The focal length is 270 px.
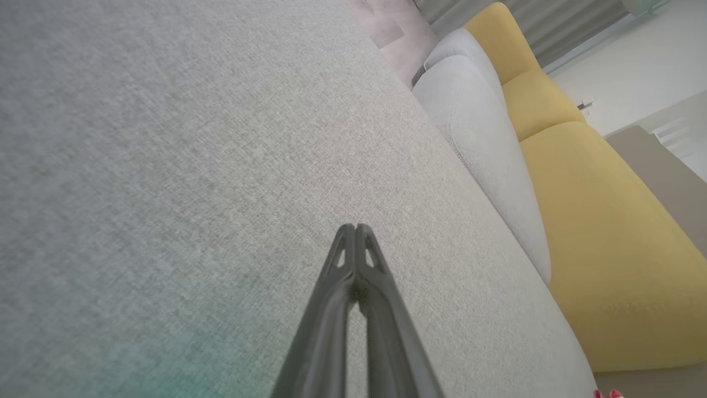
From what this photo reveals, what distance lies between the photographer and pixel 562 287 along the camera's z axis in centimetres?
74.2

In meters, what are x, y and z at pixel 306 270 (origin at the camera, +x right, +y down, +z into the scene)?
(-0.022, 0.029, 0.128)

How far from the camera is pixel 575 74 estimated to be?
2.28 metres

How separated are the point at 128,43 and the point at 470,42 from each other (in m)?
2.15

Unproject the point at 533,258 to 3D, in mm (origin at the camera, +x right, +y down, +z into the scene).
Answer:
(450, 122, 664)

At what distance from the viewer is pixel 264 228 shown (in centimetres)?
12.2

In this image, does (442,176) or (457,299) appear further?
(442,176)

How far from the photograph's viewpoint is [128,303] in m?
0.08

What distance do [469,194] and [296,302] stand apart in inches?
10.53

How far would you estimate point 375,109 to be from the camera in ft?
0.77

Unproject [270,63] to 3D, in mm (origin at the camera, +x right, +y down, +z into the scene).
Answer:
(-50, -90, 163)

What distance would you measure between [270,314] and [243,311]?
11 mm

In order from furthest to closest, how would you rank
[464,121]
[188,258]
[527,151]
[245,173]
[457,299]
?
[527,151] > [464,121] > [457,299] > [245,173] > [188,258]

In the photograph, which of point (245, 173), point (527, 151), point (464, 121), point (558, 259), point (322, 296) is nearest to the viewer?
point (322, 296)

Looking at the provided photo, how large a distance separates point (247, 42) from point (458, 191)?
240mm

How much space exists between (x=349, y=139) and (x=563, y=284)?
859 millimetres

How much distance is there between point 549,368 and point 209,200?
0.38 meters

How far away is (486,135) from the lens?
68.7cm

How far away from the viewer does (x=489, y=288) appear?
0.25 metres

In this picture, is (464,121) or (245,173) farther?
(464,121)

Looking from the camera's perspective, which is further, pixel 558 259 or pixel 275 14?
pixel 558 259

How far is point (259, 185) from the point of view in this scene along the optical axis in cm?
12.7

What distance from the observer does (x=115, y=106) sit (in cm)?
9.8
